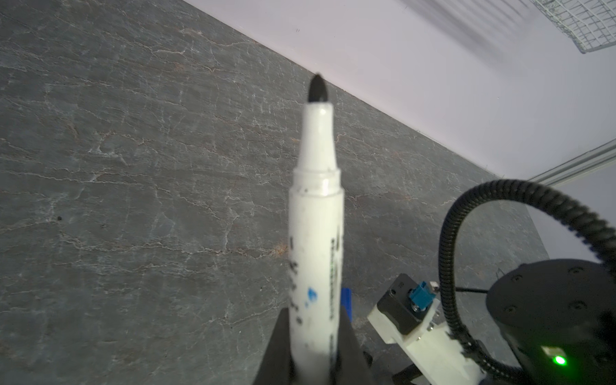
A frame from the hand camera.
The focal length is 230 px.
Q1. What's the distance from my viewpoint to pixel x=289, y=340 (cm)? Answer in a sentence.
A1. Pixel x=289, y=340 has a depth from the camera of 6.4 cm.

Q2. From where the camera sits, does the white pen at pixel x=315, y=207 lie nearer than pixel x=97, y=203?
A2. yes

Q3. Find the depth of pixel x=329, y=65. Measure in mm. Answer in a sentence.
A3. The camera is separated from pixel x=329, y=65 by 490 mm.

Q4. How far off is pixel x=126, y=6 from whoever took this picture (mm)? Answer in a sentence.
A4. Pixel x=126, y=6 is at a depth of 341 mm.

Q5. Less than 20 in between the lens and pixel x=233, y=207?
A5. yes

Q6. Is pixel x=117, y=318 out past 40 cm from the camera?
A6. no

